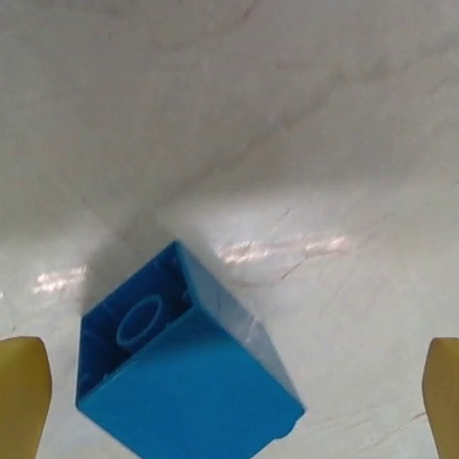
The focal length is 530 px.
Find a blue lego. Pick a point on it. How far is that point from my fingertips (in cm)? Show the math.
Where the fingertips would meet: at (237, 366), depth ≈ 9.3 cm
Blue lego: at (182, 376), depth ≈ 10.3 cm
Forward = object depth - fingertip depth = 10.3 - 9.3 = 1.0 cm
Right of the fingertips ≈ -1.1 cm
Down from the fingertips ≈ 0.6 cm
Total distance = √(forward² + right² + down²) = √(1.0² + (-1.1)² + 0.6²) = 1.6 cm
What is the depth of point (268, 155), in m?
0.129
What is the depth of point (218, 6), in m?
0.117
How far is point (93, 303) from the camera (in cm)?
12.9
